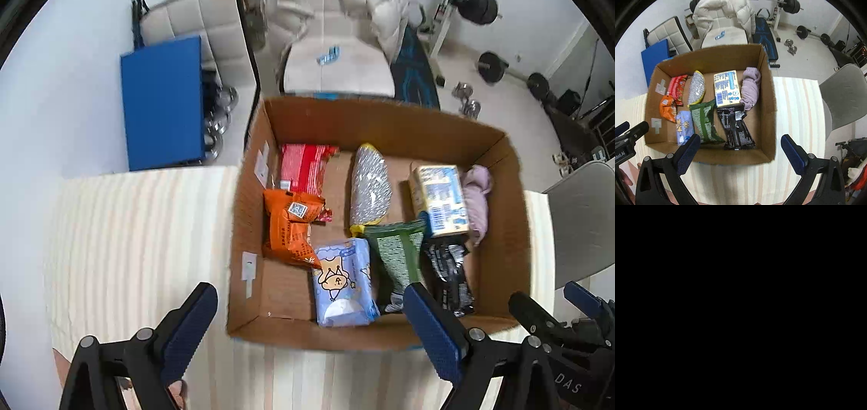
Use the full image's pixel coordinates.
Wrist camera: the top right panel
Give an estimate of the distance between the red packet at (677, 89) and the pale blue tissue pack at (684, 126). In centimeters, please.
Around 12.4 cm
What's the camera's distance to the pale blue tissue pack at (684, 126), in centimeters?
Around 20.8 cm
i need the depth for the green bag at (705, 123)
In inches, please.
Around 8.2 in
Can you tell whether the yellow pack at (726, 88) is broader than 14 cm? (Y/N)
N
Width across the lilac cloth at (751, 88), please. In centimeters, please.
Around 4.5 cm
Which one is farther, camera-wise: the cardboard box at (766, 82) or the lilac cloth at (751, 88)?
The lilac cloth
